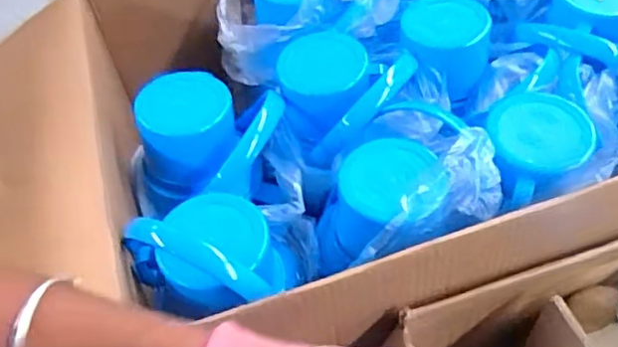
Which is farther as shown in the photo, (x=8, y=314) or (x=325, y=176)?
(x=325, y=176)

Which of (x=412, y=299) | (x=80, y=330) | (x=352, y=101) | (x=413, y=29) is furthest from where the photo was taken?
(x=413, y=29)

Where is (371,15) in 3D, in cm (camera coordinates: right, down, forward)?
(7.2, -18.3, 73.5)

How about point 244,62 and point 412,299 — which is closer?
point 412,299

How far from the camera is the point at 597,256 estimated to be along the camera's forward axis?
59.6 centimetres

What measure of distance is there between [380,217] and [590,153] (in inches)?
8.14

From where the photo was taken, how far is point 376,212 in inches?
22.23

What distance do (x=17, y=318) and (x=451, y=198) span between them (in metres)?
0.370

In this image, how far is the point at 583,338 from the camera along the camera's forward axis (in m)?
0.565

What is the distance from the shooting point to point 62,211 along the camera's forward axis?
66.5cm

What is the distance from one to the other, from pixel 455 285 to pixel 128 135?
23.55 inches

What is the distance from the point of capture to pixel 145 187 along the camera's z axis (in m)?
0.757

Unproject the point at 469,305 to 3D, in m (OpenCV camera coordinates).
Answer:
(0.149, 0.123, 0.592)

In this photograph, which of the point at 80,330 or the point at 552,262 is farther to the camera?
the point at 552,262

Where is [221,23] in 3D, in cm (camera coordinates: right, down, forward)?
(-11.7, -20.1, 85.1)

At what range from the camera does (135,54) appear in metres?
0.917

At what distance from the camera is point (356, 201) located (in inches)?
23.01

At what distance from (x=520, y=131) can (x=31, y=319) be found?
1.573 feet

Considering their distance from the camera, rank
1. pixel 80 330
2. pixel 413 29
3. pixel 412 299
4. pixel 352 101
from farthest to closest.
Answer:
pixel 413 29, pixel 352 101, pixel 412 299, pixel 80 330

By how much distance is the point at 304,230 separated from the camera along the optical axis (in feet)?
2.253

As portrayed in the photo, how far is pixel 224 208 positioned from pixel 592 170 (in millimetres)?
341

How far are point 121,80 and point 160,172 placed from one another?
289 millimetres

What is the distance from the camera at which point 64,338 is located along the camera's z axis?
11.81 inches
